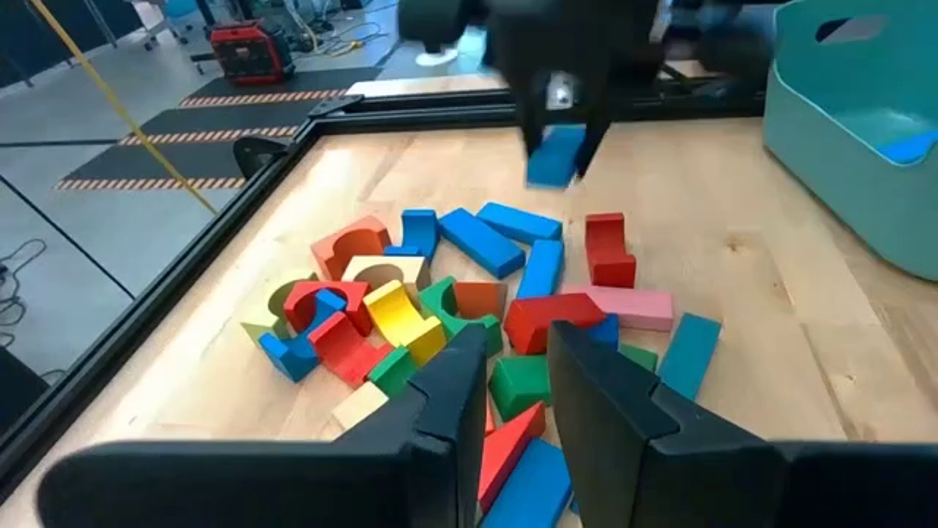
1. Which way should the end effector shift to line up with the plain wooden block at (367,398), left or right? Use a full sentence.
Relative to my fingers, the plain wooden block at (367,398) is on my left.
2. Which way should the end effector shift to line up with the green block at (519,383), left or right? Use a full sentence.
Relative to my fingers, the green block at (519,383) is on my right.
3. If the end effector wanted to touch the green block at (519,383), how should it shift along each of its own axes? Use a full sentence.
In the gripper's own frame, the offset from the fingertips to the green block at (519,383) is 0.7 inches to the right, 4.1 inches down and 5.7 inches forward.
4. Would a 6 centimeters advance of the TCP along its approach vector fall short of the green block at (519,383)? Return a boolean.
True
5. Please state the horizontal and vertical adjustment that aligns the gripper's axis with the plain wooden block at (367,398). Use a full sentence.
The in-plane displacement from the gripper axis to the plain wooden block at (367,398) amounts to 2.9 inches to the left and 4.4 inches down.
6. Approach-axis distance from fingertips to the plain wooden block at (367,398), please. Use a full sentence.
The fingertips would come level with the plain wooden block at (367,398) after a forward move of 5.5 inches.
